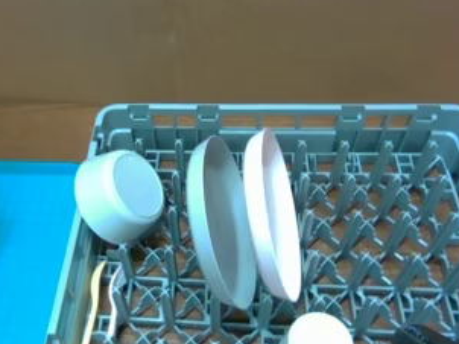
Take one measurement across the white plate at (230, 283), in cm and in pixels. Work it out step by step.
Actual span: about 16.4 cm
Edge pixels: (205, 140), (232, 305)
Span in pixels = sqrt((232 - 205)^2 + (305 - 140)^2) = 167 px
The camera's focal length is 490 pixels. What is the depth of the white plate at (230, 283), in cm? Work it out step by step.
Distance from the camera = focal length * actual span / span in pixels = 490 * 16.4 / 167 = 48.1 cm
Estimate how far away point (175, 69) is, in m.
0.758
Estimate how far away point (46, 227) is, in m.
0.685
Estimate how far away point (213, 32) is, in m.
0.699
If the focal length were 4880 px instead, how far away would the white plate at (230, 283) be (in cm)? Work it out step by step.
Distance from the camera = focal length * actual span / span in pixels = 4880 * 16.4 / 167 = 479.2 cm
